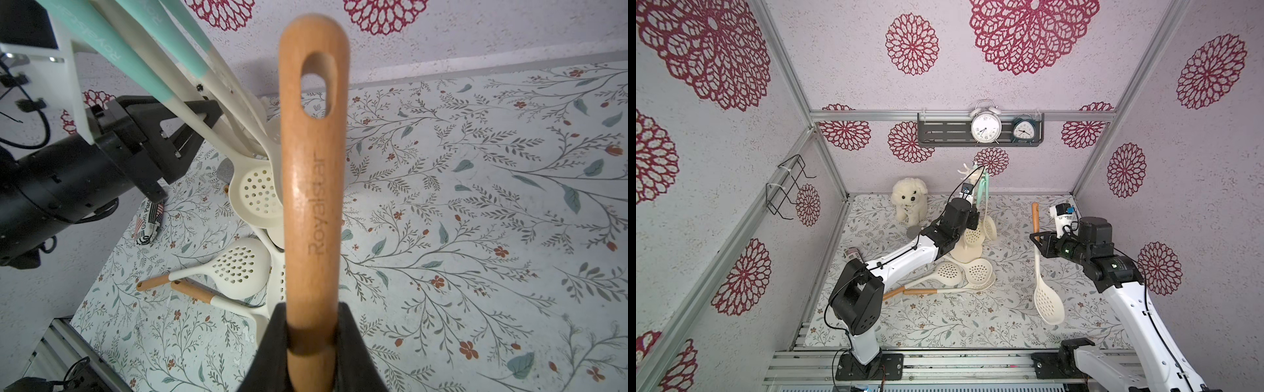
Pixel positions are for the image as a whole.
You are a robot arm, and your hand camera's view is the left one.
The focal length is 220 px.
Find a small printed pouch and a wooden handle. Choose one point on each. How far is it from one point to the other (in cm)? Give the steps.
Small printed pouch: at (150, 217), depth ≈ 57.6 cm
Wooden handle: at (312, 170), depth ≈ 6.3 cm
Difference in the image plane ≈ 43.0 cm
Depth difference = 57.6 - 6.3 = 51.3 cm
Straight-line distance = sqrt(difference in the image plane^2 + depth difference^2) = sqrt(43.0^2 + 51.3^2) = 66.9 cm
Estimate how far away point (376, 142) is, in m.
0.454
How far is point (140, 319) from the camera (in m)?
0.485
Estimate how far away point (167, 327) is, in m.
0.448
